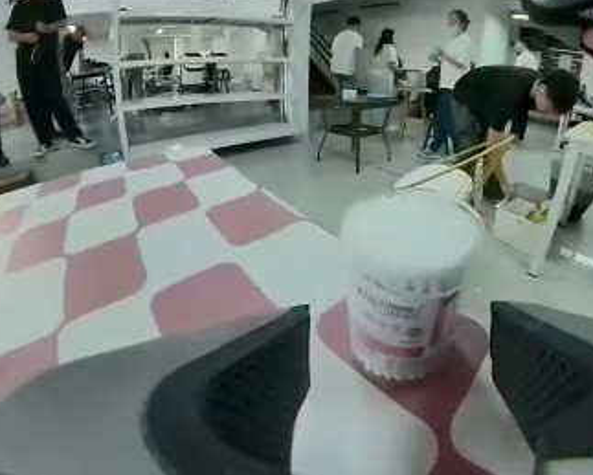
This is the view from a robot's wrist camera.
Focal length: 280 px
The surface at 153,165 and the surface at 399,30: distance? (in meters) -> 6.176
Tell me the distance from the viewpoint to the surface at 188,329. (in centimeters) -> 17.3
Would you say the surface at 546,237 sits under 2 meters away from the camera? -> yep
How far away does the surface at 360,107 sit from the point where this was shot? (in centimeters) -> 213.0
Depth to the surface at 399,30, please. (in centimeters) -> 446.2
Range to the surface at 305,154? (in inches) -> 117.4
